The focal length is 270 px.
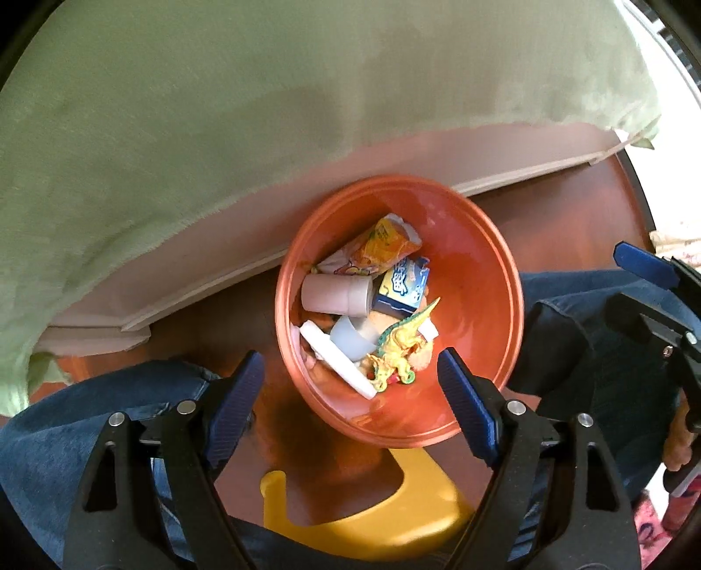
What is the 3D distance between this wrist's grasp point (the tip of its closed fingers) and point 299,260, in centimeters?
10.2

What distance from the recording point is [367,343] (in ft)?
1.091

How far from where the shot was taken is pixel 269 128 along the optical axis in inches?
3.75

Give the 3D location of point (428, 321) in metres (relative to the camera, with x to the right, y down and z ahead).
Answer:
(0.098, 0.047, 0.339)

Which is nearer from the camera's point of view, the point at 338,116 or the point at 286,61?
the point at 286,61

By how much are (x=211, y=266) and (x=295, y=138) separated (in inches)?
8.19

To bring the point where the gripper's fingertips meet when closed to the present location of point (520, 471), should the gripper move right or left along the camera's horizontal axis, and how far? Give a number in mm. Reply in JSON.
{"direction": "right", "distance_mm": 41}

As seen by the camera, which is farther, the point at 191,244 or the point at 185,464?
the point at 191,244

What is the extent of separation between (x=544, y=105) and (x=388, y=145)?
5.73 inches

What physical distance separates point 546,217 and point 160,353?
101.7 cm

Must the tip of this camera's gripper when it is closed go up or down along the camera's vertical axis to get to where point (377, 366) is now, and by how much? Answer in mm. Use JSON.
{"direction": "down", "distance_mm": 66}

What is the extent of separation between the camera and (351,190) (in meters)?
0.212

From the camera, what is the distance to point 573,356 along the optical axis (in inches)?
7.54

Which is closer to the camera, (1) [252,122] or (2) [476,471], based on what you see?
(1) [252,122]

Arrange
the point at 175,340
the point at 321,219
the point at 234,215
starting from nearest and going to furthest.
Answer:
the point at 234,215
the point at 321,219
the point at 175,340

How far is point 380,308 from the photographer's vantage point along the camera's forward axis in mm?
347

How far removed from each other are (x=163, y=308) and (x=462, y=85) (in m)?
0.413

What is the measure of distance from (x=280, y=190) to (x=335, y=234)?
101 mm

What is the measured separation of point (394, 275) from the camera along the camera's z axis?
0.332 meters

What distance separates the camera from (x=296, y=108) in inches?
3.58

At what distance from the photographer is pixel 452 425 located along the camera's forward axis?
0.209 meters

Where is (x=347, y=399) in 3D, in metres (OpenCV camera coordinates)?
(-0.006, 0.131, 0.292)

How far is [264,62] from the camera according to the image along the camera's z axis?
6.0cm

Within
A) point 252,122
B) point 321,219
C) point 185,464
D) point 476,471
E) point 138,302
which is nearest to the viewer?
point 185,464

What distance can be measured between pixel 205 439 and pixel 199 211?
0.117 m

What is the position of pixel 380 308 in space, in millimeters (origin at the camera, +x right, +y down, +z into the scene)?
(35, 29, 347)

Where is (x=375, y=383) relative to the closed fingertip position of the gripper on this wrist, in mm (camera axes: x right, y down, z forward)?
(29, 87, 188)
